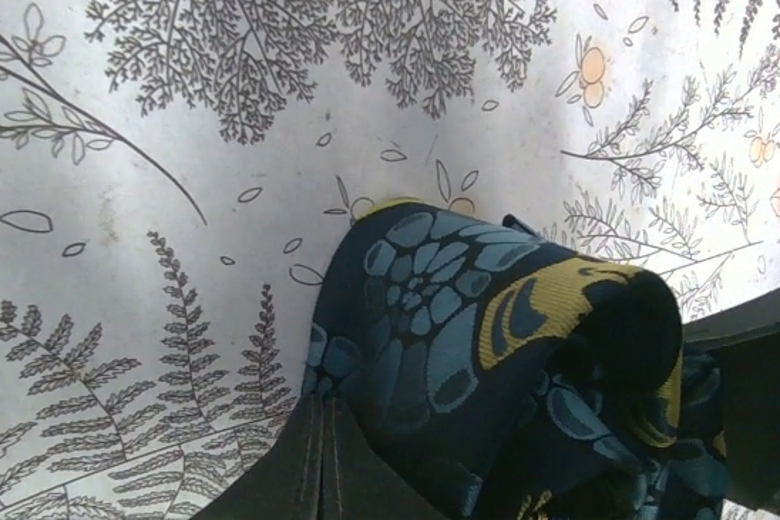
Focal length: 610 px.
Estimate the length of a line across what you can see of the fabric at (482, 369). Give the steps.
Real size ~ 9.6 cm
Edges: (312, 333), (720, 421)
Size in the image = sqrt((720 - 312)**2 + (421 - 333)**2) = 417 px
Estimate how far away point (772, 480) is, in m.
0.15
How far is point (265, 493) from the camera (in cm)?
8.8
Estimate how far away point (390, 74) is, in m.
0.14
